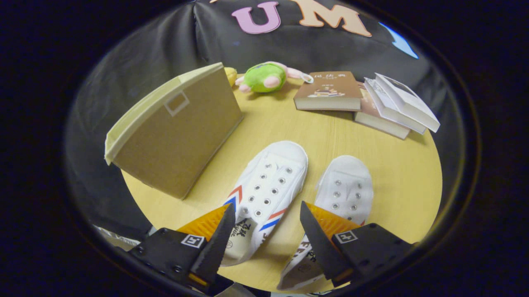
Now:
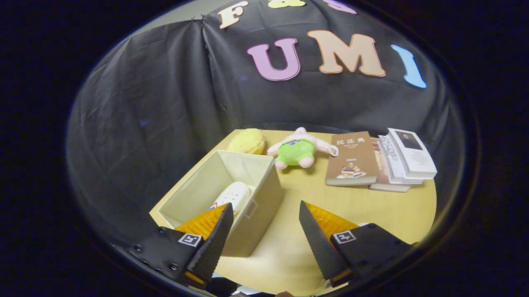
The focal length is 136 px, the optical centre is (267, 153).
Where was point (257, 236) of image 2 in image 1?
[199, 159]
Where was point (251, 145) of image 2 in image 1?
hidden
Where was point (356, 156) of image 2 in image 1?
[333, 83]
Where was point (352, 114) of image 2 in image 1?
[336, 62]
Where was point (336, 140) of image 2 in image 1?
[314, 75]
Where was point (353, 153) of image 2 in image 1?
[331, 82]
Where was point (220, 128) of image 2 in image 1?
hidden
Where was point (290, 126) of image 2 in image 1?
hidden
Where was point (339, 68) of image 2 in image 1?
[320, 23]
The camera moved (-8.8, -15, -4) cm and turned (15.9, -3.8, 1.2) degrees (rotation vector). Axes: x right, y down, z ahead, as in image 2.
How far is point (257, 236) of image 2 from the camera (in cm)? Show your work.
Same point in image 1: (199, 159)
Lens distortion: too large to triangulate
Depth by eye ≈ 26.8 cm
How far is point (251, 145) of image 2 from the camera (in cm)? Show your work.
Same point in image 1: hidden, so can't triangulate
Depth by eye ≈ 52.5 cm
